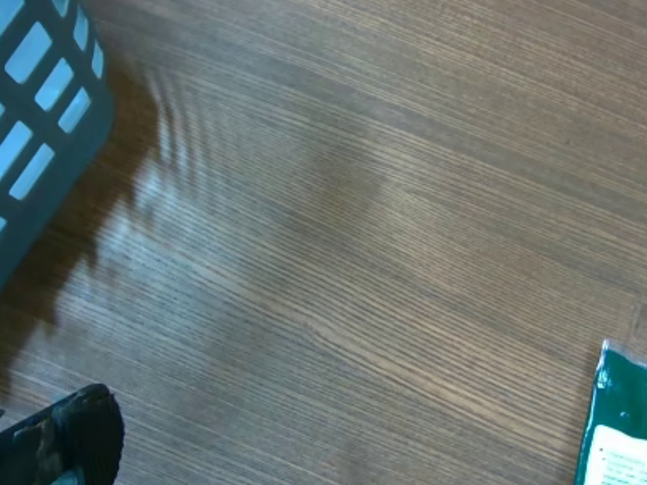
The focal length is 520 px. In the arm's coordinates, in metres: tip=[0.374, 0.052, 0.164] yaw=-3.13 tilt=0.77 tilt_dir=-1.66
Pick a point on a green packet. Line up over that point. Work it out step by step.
Green packet: at (616, 469)
Going straight down, the gripper lands at: (352, 399)
Error right in the image: about 0.135 m
Error up in the image: about -0.033 m
Image right, in the arm's axes = (cos(yaw), sin(yaw)) = (cos(-3.13), sin(-3.13)) = (-1.000, -0.012)
Image up, in the arm's axes = (-sin(yaw), cos(yaw)) = (0.012, -1.000)
Move = error right * image right + error up * image up = 0.135 * (-1.000, -0.012) + (-0.033) * (0.012, -1.000) = (-0.135, 0.031) m
Goal = tip + move = (0.374, 0.052) + (-0.135, 0.031) = (0.239, 0.083) m
Distance to move = sqrt((-0.135)^2 + 0.031^2) = 0.139 m
Lined up before moving (within 0.02 m)? 0.139 >= 0.02, so no
